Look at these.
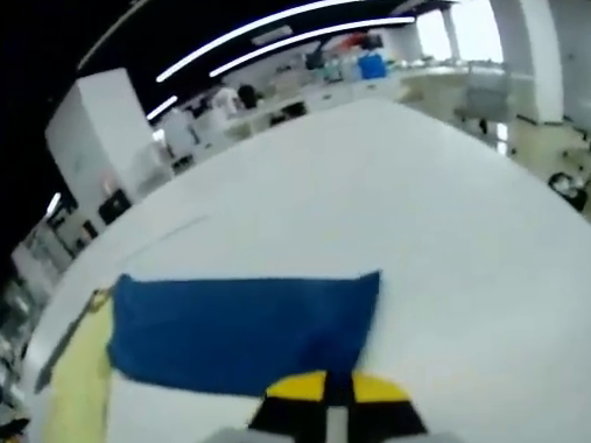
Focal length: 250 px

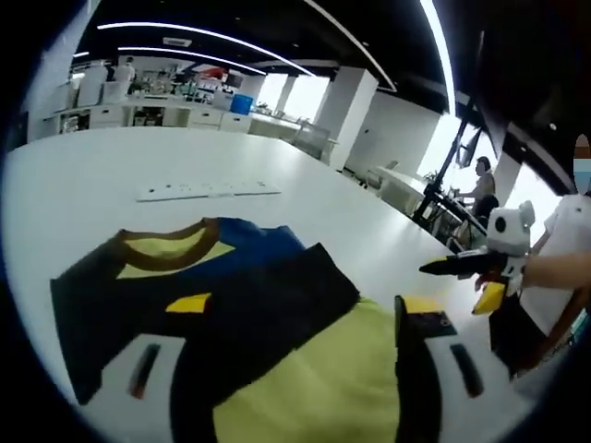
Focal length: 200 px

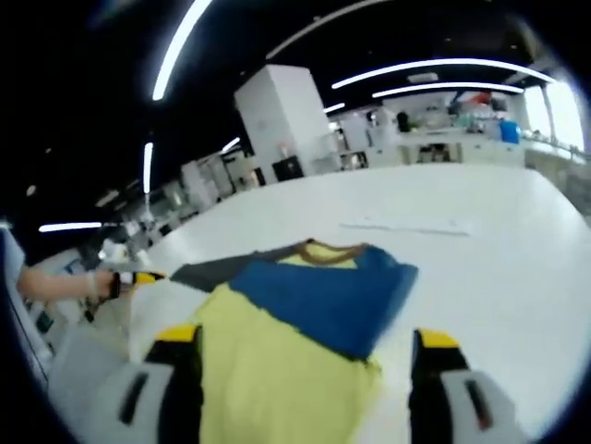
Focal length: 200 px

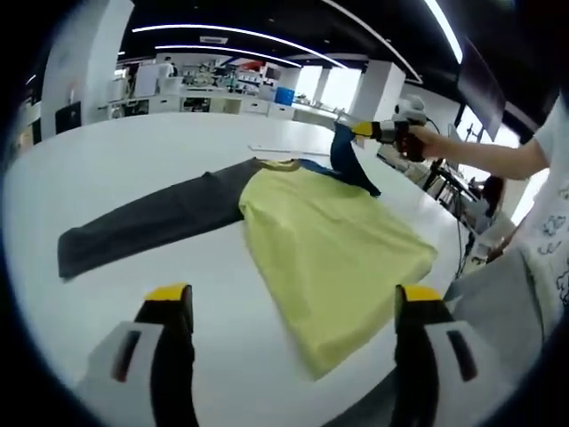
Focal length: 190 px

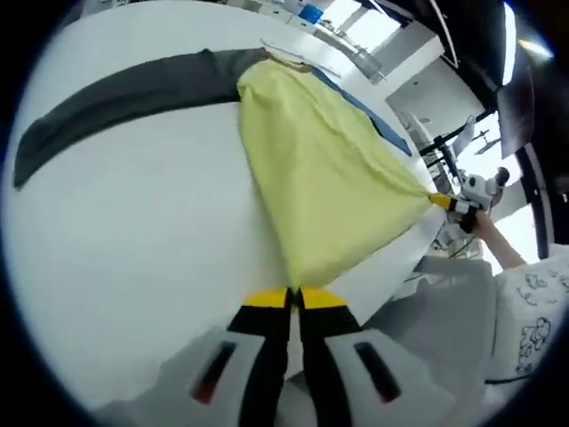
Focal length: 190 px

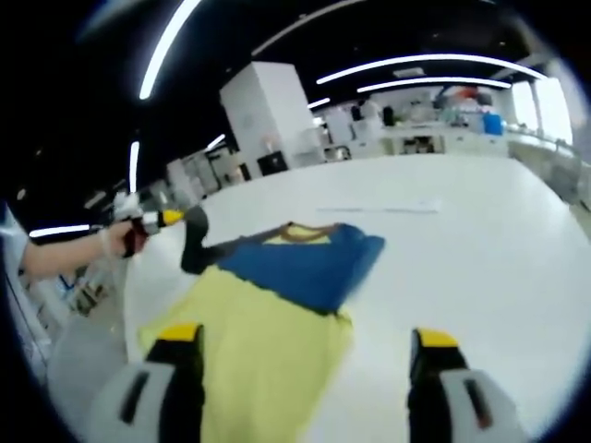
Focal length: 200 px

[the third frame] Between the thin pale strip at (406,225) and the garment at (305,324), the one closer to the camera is the garment.
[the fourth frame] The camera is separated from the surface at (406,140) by 357 millimetres.
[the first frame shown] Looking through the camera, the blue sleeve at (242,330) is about 168 millimetres away.
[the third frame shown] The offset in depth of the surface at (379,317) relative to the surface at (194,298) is -182 millimetres.
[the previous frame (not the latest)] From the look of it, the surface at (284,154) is 166 millimetres from the camera.
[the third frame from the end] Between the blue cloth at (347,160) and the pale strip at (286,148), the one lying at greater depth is the pale strip.
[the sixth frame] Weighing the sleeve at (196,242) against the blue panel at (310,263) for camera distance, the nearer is the blue panel.
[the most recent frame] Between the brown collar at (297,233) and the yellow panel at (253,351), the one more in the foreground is the yellow panel.
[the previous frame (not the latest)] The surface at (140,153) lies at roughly 111 millimetres from the camera.
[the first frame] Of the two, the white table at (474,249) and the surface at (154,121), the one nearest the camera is the white table at (474,249).
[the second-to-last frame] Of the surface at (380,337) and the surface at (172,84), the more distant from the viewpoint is the surface at (172,84).
